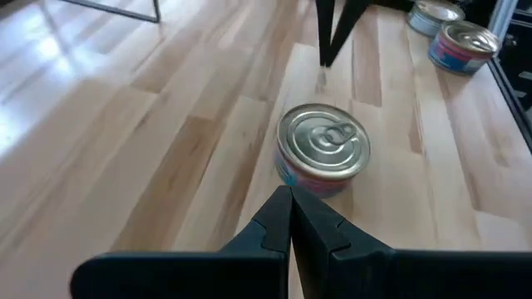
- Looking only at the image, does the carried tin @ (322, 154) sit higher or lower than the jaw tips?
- The carried tin @ (322, 154) is higher in the image.
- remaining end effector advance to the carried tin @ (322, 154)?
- 120 mm ahead.
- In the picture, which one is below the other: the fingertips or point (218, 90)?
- In the picture, the fingertips are below point (218, 90).
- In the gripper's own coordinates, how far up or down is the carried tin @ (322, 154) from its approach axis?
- You'd move 26 mm down.
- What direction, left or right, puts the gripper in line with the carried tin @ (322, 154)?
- It's right for the carried tin @ (322, 154).
